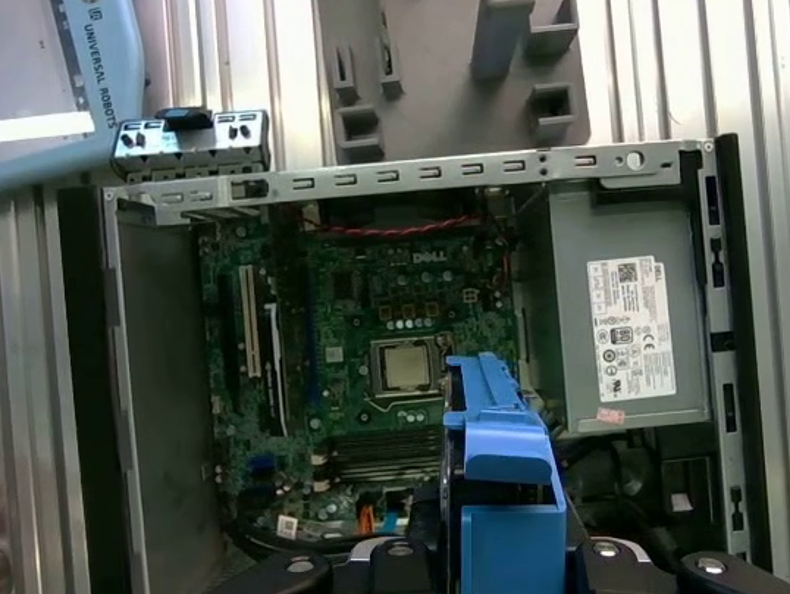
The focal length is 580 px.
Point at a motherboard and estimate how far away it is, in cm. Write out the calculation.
Location: (334, 324)
Endpoints: (210, 380), (518, 357)
Span in the image = √((518 - 210)² + (380 - 357)²) = 309 px
True span ≈ 24.1 cm
Distance = focal length × true span / span in the image = 580 × 24.1 / 309 = 45.2 cm
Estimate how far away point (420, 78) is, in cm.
46.8
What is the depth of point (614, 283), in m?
0.318
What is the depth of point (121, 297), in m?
0.303
